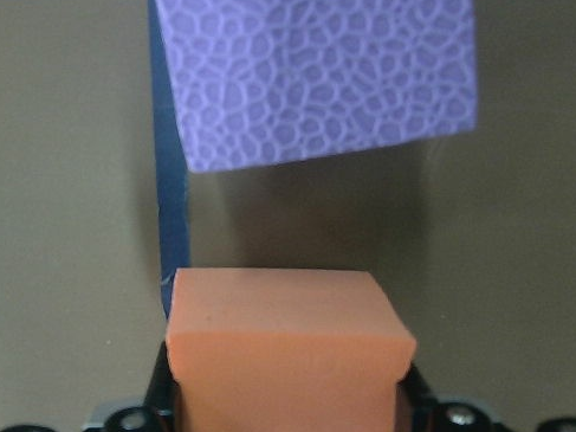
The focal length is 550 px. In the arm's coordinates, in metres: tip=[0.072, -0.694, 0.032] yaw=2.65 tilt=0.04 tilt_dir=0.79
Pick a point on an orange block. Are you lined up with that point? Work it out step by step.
Orange block: at (291, 359)
Spot straight below the gripper: (281, 367)
Error right in the picture ≈ 0.001 m
Error up in the picture ≈ 0.014 m
Picture right, in the arm's axes = (cos(yaw), sin(yaw)) = (cos(2.65), sin(2.65)) = (-0.882, 0.472)
Picture up, in the arm's axes = (-sin(yaw), cos(yaw)) = (-0.472, -0.882)
Move = error right × picture right + error up × picture up = 0.001 × (-0.882, 0.472) + 0.014 × (-0.472, -0.882) = (-0.007, -0.012) m
Goal = tip + move = (0.072, -0.694) + (-0.007, -0.012) = (0.065, -0.706) m
Distance to move = √((-0.007)² + (-0.012)²) = 0.014 m
Lined up (within 0.02 m)? 0.014 < 0.02, so yes
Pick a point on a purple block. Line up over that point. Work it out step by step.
Purple block: at (306, 55)
Spot straight below the gripper: (281, 367)
Error right in the picture ≈ 0.004 m
Error up in the picture ≈ 0.084 m
Picture right, in the arm's axes = (cos(yaw), sin(yaw)) = (cos(2.65), sin(2.65)) = (-0.882, 0.472)
Picture up, in the arm's axes = (-sin(yaw), cos(yaw)) = (-0.472, -0.882)
Move = error right × picture right + error up × picture up = 0.004 × (-0.882, 0.472) + 0.084 × (-0.472, -0.882) = (-0.043, -0.072) m
Goal = tip + move = (0.072, -0.694) + (-0.043, -0.072) = (0.029, -0.766) m
Distance to move = √((-0.043)² + (-0.072)²) = 0.084 m
Already lined up (within 0.02 m)? 0.084 ≥ 0.02, so no
